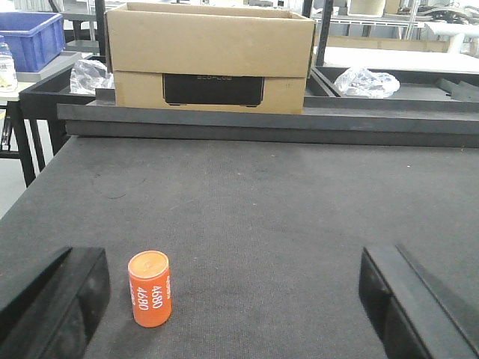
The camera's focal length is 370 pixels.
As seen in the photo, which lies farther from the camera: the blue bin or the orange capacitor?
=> The blue bin
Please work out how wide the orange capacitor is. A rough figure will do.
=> 4 centimetres
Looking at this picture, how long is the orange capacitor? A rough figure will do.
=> 9 centimetres
